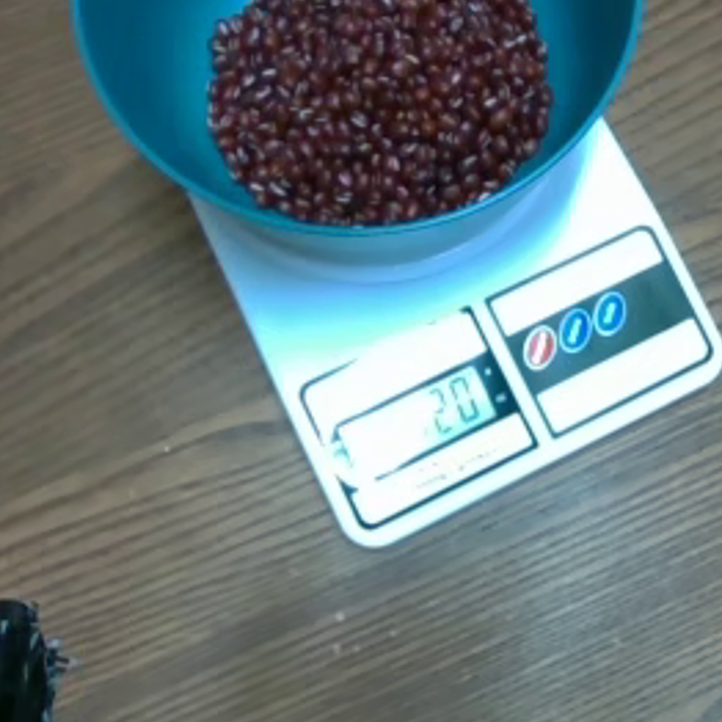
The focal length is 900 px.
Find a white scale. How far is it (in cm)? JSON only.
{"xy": [467, 362], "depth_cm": 31.8}
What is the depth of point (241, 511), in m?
0.322
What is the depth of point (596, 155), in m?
0.336
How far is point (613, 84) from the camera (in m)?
0.251
